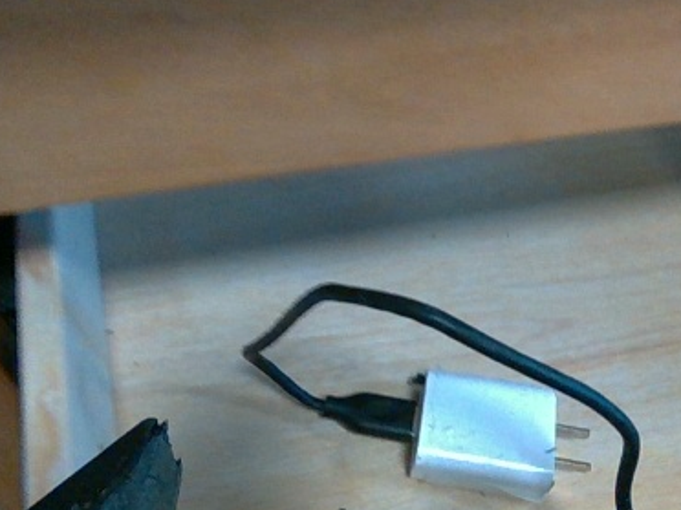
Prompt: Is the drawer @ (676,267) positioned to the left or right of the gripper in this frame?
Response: right

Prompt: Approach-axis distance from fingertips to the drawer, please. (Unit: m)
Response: 0.224 metres

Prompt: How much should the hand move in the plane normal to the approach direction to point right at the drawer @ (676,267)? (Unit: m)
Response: 0.121 metres to the right, 0.084 metres down

